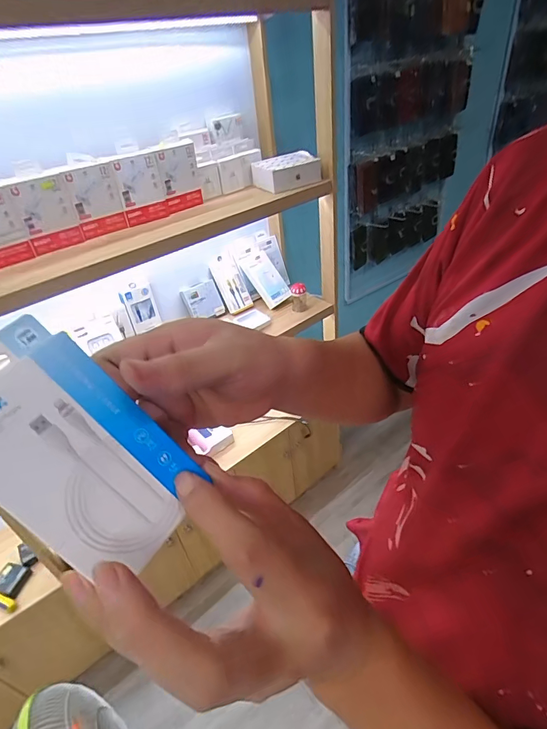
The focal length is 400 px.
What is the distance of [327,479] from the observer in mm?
1725

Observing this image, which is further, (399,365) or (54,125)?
(54,125)

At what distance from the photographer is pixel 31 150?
1.037 metres

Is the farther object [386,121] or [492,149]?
[492,149]

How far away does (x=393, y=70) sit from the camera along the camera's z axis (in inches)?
52.09

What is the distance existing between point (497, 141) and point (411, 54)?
0.850 meters

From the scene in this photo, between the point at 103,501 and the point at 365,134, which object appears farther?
the point at 365,134

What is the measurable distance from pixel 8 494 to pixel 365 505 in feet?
5.094

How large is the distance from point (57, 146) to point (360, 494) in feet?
5.042

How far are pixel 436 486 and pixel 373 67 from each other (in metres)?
1.475

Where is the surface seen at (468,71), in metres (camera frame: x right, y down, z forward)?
(0.733, -1.101, 1.499)

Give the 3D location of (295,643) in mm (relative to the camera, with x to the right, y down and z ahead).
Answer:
(10, 127, 181)

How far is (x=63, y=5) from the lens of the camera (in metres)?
0.618

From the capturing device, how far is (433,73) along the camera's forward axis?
1.397 meters

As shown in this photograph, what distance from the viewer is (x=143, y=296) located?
112.4 cm

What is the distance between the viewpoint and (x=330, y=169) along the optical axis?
1.032 m

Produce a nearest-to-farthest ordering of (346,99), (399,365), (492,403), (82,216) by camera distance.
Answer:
(492,403)
(399,365)
(82,216)
(346,99)

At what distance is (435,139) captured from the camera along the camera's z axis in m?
1.596

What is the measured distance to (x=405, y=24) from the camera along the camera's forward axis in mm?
1263

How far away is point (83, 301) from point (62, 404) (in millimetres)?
924

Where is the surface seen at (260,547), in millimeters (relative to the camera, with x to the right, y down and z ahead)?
(-6, 82, 179)

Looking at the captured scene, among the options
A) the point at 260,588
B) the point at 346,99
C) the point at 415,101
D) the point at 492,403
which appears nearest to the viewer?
the point at 260,588

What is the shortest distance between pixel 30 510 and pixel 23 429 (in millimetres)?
35
